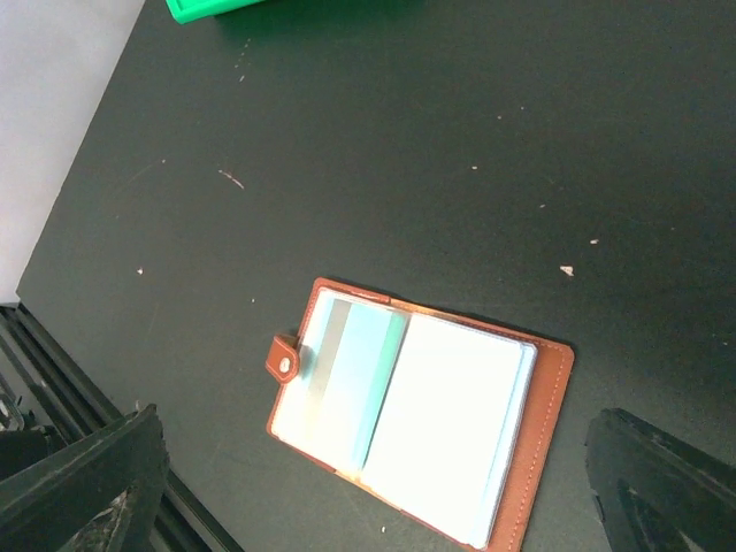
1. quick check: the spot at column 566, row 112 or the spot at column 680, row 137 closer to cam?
I'd say the spot at column 680, row 137.
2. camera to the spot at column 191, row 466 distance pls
That's 32.0 centimeters.
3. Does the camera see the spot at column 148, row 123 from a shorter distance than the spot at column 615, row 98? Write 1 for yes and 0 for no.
0
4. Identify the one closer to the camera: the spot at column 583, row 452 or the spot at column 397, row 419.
The nearer one is the spot at column 583, row 452.
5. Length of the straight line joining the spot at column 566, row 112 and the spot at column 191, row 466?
33.1 centimeters or so.
